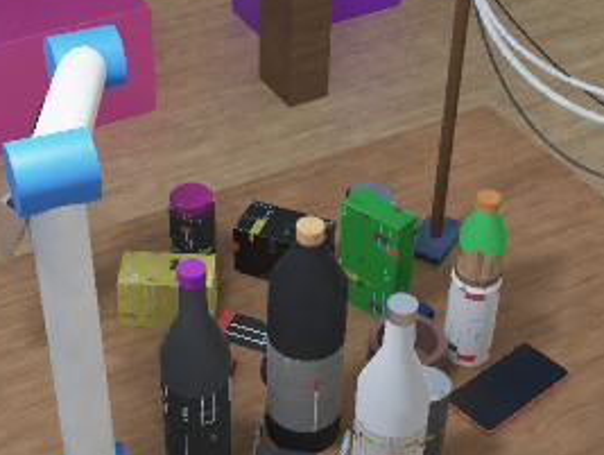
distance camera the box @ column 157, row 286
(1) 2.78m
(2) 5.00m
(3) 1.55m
3
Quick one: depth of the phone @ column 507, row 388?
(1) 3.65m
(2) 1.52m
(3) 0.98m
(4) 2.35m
2
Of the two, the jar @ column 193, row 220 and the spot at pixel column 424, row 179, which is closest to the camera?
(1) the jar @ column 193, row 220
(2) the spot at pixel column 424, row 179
1
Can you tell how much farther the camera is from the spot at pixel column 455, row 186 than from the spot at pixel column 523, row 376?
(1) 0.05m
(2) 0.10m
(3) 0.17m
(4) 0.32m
4
